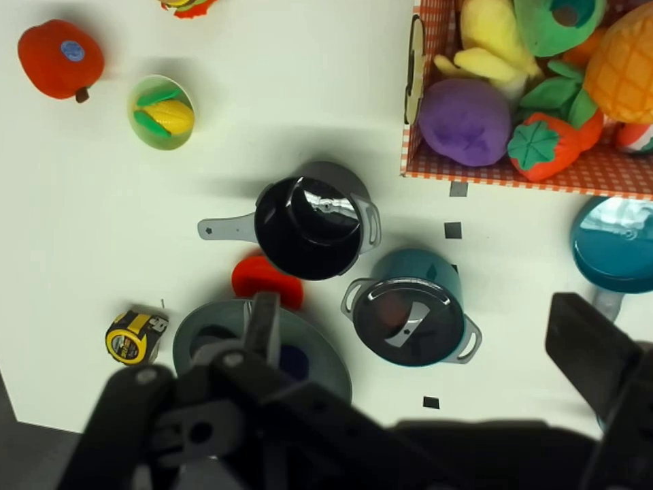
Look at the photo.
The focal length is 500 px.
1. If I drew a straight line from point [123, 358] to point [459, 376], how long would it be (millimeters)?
458 mm
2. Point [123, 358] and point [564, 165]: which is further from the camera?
point [123, 358]
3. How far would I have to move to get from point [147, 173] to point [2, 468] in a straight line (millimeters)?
1200 mm
